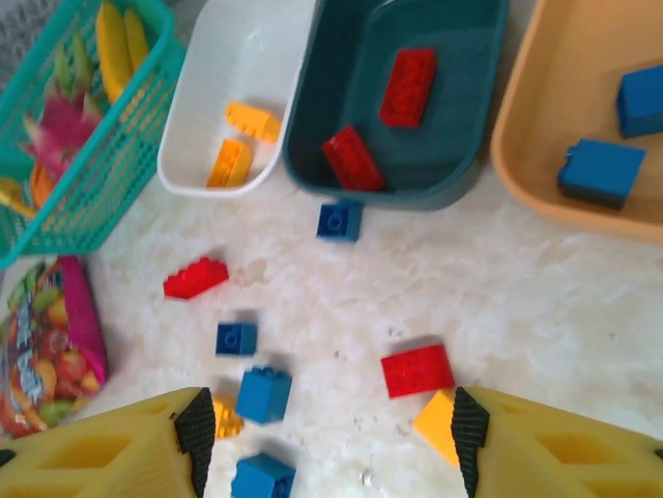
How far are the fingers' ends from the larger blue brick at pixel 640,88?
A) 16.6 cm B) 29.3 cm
B)
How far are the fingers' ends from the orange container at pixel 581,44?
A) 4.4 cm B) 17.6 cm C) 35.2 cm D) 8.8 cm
C)
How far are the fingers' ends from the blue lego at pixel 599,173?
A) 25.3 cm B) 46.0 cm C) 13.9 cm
A)
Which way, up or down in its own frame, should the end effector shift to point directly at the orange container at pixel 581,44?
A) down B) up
B)
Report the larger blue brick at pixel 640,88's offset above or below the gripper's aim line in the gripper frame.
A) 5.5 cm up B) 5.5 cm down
A)
